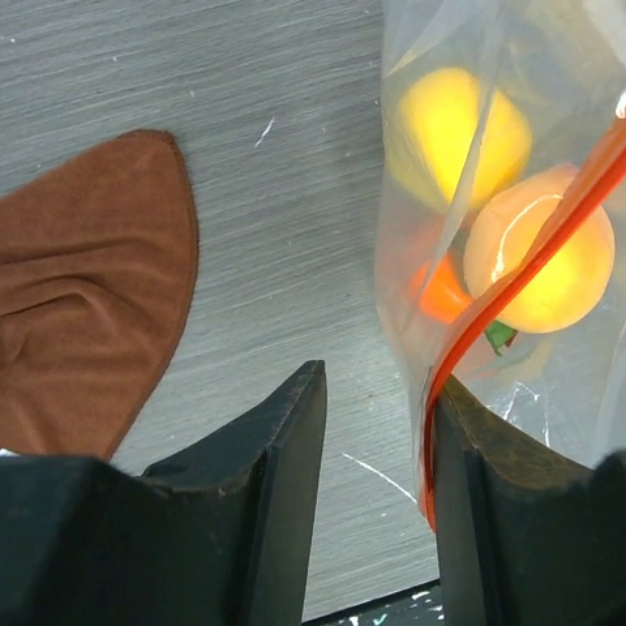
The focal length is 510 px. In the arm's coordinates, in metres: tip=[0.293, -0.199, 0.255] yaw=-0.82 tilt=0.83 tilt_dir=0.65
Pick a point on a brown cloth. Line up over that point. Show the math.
Brown cloth: pixel (81, 261)
Where the gripper would land: (340, 318)
Offset right in the picture ≈ -0.180 m
Offset up in the picture ≈ 0.038 m
Picture right, in the arm's axes = (cos(yaw), sin(yaw)) = (cos(-0.82), sin(-0.82)) = (0.682, -0.731)
Picture up, in the arm's axes = (-sin(yaw), cos(yaw)) = (0.731, 0.682)
Move = offset right × picture right + offset up × picture up = -0.180 × (0.682, -0.731) + 0.038 × (0.731, 0.682) = (-0.095, 0.157) m
New position = tip + move = (0.293, -0.199) + (-0.095, 0.157) = (0.198, -0.042) m
Length of the move = √((-0.095)² + 0.157²) = 0.184 m
Lined up to begin with (within 0.02 m)? 0.184 ≥ 0.02, so no
